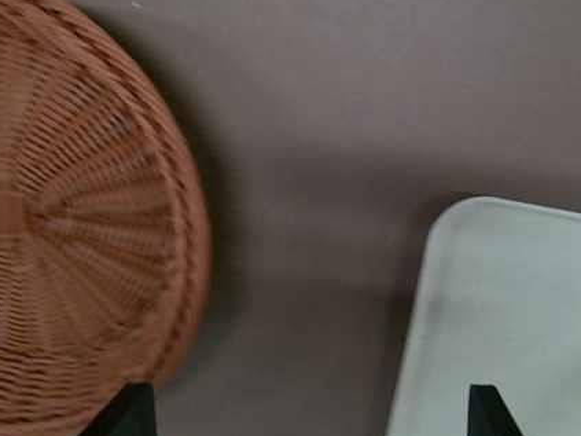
<question>How far would the fingers have to move in a straight line to touch the tray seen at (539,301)?
1. 22.6 cm
2. 9.2 cm
3. 14.4 cm</question>
<answer>1. 22.6 cm</answer>
